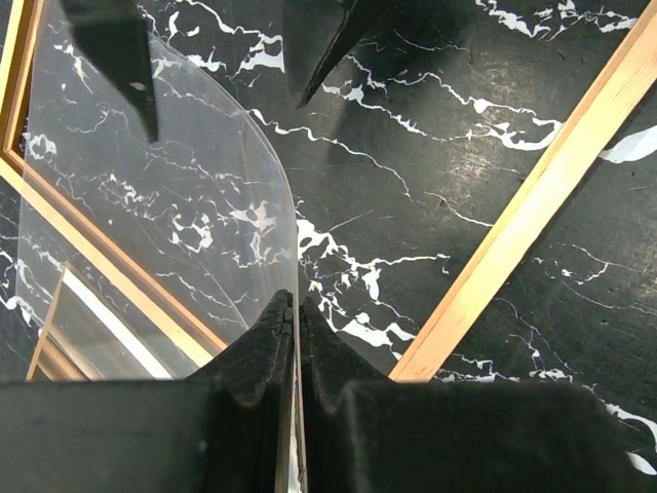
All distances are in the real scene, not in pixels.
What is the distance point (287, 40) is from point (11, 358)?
1.510 feet

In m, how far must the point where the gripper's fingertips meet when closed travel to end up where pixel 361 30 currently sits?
0.121

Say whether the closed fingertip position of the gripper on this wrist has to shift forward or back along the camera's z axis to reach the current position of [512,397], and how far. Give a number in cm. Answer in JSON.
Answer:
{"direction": "back", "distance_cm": 11.5}

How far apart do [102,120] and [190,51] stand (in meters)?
0.105

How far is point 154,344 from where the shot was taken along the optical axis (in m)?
0.349

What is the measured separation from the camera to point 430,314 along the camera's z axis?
0.831ft

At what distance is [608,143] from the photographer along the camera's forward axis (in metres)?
0.209

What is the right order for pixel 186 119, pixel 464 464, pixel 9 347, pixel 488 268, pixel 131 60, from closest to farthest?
pixel 464 464 → pixel 131 60 → pixel 488 268 → pixel 186 119 → pixel 9 347

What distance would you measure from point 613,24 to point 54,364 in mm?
494

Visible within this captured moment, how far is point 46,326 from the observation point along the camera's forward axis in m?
0.413

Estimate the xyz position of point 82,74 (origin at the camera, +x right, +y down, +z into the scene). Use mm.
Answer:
(-204, -143, 355)

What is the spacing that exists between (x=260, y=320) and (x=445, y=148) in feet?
0.537

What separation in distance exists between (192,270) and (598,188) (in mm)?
259

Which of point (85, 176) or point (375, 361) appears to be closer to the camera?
point (375, 361)

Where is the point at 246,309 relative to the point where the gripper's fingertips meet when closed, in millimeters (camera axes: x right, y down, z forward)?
(-46, 25, 161)

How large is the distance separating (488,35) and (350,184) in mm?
103

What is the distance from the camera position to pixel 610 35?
8.02 inches

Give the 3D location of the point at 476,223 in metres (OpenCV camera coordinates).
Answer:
(0.077, -0.012, 0.237)

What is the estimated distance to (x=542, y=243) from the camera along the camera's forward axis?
0.740 feet

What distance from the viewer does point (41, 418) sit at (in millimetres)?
30

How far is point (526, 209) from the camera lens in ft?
0.687

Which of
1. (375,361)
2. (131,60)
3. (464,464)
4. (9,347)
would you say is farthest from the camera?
(9,347)

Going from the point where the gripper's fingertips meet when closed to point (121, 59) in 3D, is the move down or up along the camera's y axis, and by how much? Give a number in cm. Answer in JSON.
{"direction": "up", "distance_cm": 8.1}

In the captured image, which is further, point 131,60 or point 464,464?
point 131,60

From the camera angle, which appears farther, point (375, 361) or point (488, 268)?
point (375, 361)

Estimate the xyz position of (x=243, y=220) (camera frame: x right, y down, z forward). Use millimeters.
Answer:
(-58, -18, 302)

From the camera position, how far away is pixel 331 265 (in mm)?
277
